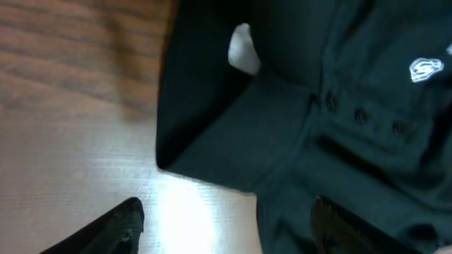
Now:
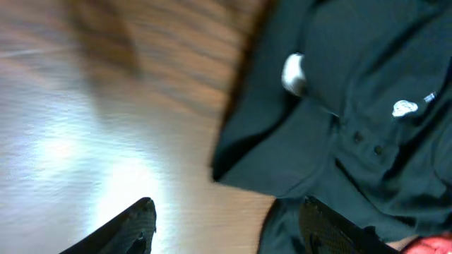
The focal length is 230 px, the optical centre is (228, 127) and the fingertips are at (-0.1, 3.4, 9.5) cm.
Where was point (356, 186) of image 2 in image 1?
[377, 175]
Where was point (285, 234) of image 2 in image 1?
[288, 233]
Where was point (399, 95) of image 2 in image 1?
[411, 53]
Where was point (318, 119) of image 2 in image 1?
[289, 99]
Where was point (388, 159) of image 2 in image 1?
[419, 136]
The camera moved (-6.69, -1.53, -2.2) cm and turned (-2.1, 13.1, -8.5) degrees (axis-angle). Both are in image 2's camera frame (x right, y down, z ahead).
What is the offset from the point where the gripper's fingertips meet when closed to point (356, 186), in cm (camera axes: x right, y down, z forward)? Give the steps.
Match in image 1: (377, 175)
Lens distortion: small
Corrected for the turn = (377, 175) rotated by (2.1, -13.1, 8.5) degrees = (303, 177)
Shift in x = 303 − 356 = -53 px
Pixels from centre = 303 − 228 = 75 px
Depth = (focal length × move right − pixels from centre × move ahead) / shift = (230 × (-6.69) − 75 × (-2.2)) / (-53) = (-1538.7 − (-165)) / (-53) = -1373.7 / (-53) = 25.9 cm
Right of the camera ≈ 14.5 cm
Down from the camera ≈ 6.8 cm
Offset = (right, down, depth) − fingertips = (14.5, 6.8, 25.9) − (-0.1, 3.4, 9.5) = (14.6, 3.4, 16.4) cm
Between the fingers? no
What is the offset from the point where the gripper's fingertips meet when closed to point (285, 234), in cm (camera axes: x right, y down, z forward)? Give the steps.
Match in image 1: (288, 233)
Lens distortion: small
Corrected for the turn = (288, 233) rotated by (2.1, -13.1, 8.5) degrees = (219, 224)
Shift in x = 219 − 285 = -66 px
Pixels from centre = 219 − 228 = -9 px
Depth = (focal length × move right − pixels from centre × move ahead) / shift = (230 × (-6.69) − (-9) × (-2.2)) / (-66) = (-1538.7 − 19.8) / (-66) = -1558.5 / (-66) = 23.6 cm
Right of the camera ≈ 6.0 cm
Down from the camera ≈ 11.1 cm
Offset = (right, down, depth) − fingertips = (6.0, 11.1, 23.6) − (-0.1, 3.4, 9.5) = (6.1, 7.7, 14.1) cm
Between the fingers? no
